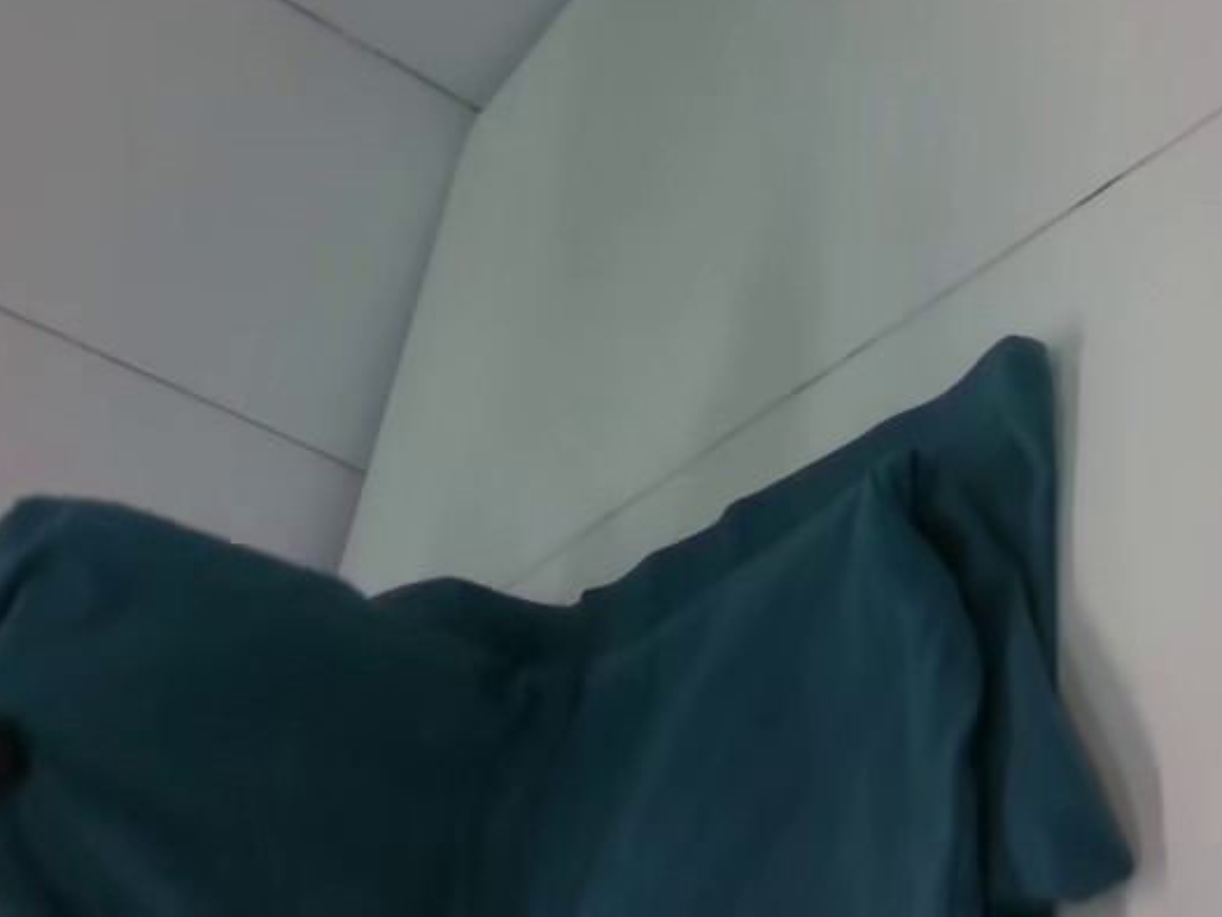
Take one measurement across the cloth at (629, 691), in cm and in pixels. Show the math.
True size ≈ 32.5 cm
Edge pixels: (17, 791), (1055, 622)
Apparent size = √((1055 - 17)² + (791 - 622)²) = 1052 px
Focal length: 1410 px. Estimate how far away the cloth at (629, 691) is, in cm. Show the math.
Distance = focal length × true size / apparent size = 1410 × 32.5 / 1052 = 43.6 cm
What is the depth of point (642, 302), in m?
0.748
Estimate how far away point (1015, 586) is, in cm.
38.9
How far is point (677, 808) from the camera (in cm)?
47.8
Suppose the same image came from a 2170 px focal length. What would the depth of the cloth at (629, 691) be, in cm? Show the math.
Distance = focal length × true size / apparent size = 2170 × 32.5 / 1052 = 67.0 cm
